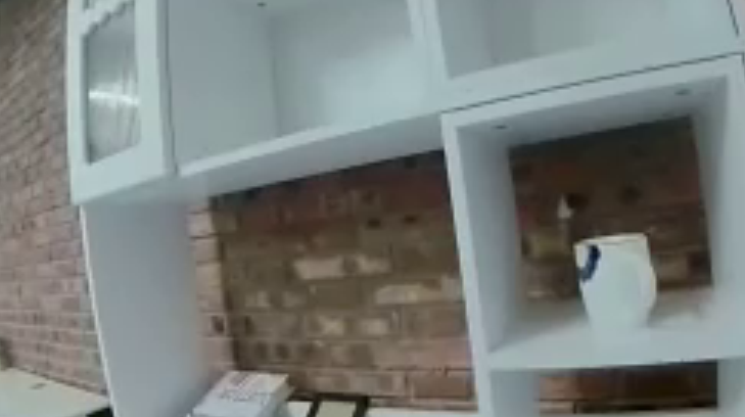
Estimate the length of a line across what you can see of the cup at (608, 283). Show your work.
Real size: about 7.8 cm
Edges: (579, 288), (655, 277)
Size in the image = sqrt((655 - 579)^2 + (288 - 277)^2) = 77 px
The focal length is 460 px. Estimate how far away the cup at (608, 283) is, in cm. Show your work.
Depth = focal length * real size / size in the image = 460 * 7.8 / 77 = 46.6 cm
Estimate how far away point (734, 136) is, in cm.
37.5
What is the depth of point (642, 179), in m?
0.658
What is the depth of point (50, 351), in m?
1.456
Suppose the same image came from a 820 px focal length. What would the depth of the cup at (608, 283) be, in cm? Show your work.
Depth = focal length * real size / size in the image = 820 * 7.8 / 77 = 83.1 cm
